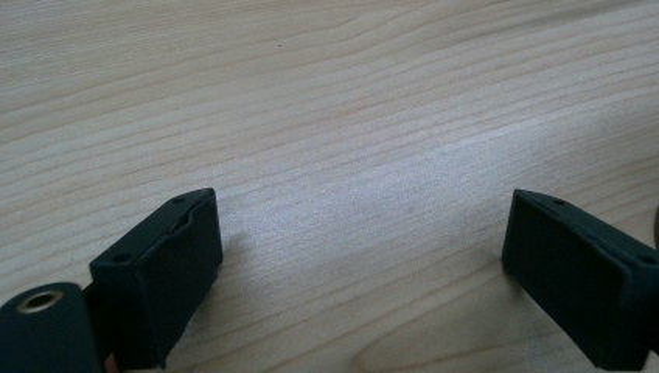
Prompt: Seen from the camera, which is farther off, the surface at (266, 184) or the surface at (303, 330)?
Response: That's the surface at (266, 184).

Prompt: Seen from the camera, which is farther off, the surface at (188, 20) or the surface at (373, 100)?
Response: That's the surface at (188, 20).

Prompt: Seen from the camera, which is farther off, the surface at (320, 160) or the surface at (589, 72)?
Response: That's the surface at (589, 72).

Prompt: Tell me how far into the scene the surface at (311, 269) sits, measured from the camera.
Response: Close to 4.0 inches.

Prompt: The surface at (311, 269) from the surface at (303, 330), distance?
Response: It comes to 0.7 inches.

